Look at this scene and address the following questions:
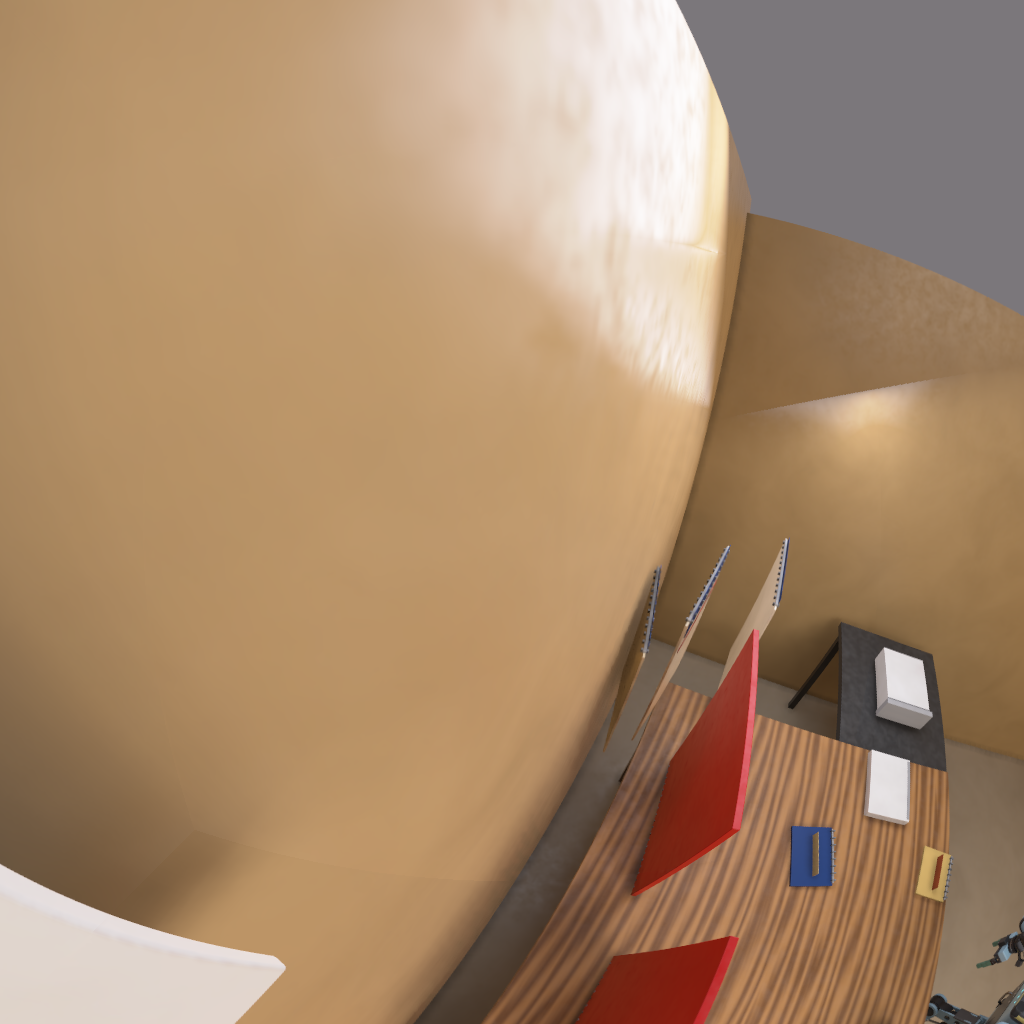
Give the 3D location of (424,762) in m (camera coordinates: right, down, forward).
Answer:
(-0.061, 0.176, 0.294)

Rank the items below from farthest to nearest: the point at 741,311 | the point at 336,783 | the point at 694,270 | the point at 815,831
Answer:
1. the point at 741,311
2. the point at 815,831
3. the point at 694,270
4. the point at 336,783

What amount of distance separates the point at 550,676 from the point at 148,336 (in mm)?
572

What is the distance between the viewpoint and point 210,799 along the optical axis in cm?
12.4

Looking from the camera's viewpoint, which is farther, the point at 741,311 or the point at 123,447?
the point at 741,311

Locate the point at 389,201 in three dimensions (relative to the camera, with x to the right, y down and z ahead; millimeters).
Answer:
(-39, -98, 123)

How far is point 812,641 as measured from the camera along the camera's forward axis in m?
2.384

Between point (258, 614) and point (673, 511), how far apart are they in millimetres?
1609

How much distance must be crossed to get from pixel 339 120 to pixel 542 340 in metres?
0.173

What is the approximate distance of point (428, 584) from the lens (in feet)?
0.743

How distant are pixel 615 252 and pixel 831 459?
2.141 m

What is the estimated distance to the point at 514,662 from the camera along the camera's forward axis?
40.6cm

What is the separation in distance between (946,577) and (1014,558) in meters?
0.452

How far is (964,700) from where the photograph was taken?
1.901 metres

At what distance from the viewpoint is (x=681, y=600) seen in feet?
9.022

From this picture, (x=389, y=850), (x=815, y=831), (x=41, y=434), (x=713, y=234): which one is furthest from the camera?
(x=815, y=831)

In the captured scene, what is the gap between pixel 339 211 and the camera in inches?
4.28

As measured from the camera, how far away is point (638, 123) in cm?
27.0

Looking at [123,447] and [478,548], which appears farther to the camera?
[478,548]

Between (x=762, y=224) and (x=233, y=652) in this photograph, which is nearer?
(x=233, y=652)

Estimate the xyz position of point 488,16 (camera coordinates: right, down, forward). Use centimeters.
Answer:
(-0.9, -19.5, 11.1)

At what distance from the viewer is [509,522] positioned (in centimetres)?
29.3

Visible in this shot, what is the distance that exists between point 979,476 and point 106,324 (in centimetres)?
271.3
